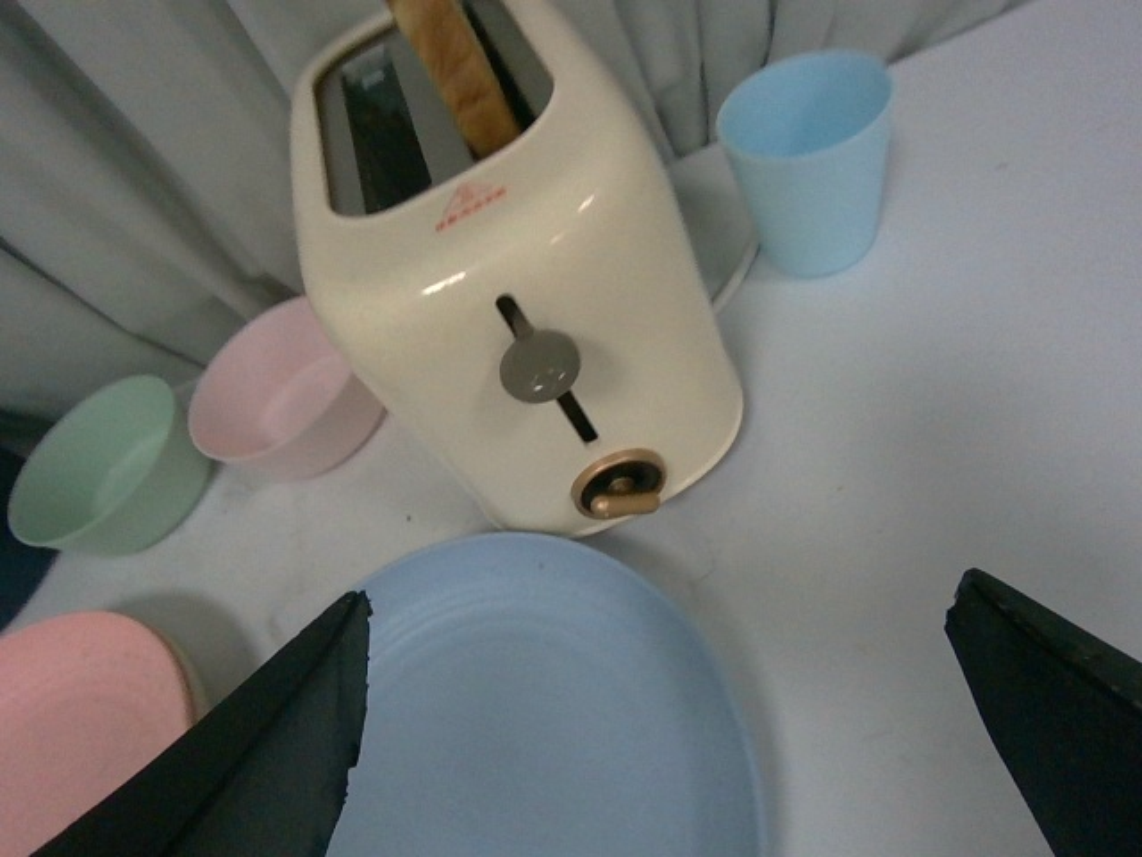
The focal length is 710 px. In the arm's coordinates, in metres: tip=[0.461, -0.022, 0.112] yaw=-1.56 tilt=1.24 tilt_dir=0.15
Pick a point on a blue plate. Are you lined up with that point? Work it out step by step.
Blue plate: pixel (534, 713)
Where the gripper would land if lowered vertically: (793, 834)
Gap right in the picture ≈ -0.091 m
Gap up in the picture ≈ 0.047 m
Picture right, in the arm's axes = (cos(yaw), sin(yaw)) = (cos(-1.56), sin(-1.56)) = (0.011, -1.000)
Picture up, in the arm's axes = (-sin(yaw), cos(yaw)) = (1.000, 0.011)
Move = gap right * picture right + gap up * picture up = -0.091 * (0.011, -1.000) + 0.047 * (1.000, 0.011) = (0.046, 0.092) m
New position = tip + move = (0.461, -0.022) + (0.046, 0.092) = (0.507, 0.070) m
Length of the move = sqrt(0.046^2 + 0.092^2) = 0.103 m
Lined up (within 0.02 m)? 0.103 >= 0.02, so no
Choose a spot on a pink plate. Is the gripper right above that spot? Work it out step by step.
Pink plate: pixel (79, 713)
Where the gripper would land if lowered vertically: (793, 834)
Gap right in the picture ≈ -0.344 m
Gap up in the picture ≈ 0.071 m
Picture right, in the arm's axes = (cos(yaw), sin(yaw)) = (cos(-1.56), sin(-1.56)) = (0.011, -1.000)
Picture up, in the arm's axes = (-sin(yaw), cos(yaw)) = (1.000, 0.011)
Move = gap right * picture right + gap up * picture up = -0.344 * (0.011, -1.000) + 0.071 * (1.000, 0.011) = (0.067, 0.345) m
New position = tip + move = (0.461, -0.022) + (0.067, 0.345) = (0.528, 0.323) m
Length of the move = sqrt(0.067^2 + 0.345^2) = 0.351 m
Lined up (within 0.02 m)? 0.351 >= 0.02, so no
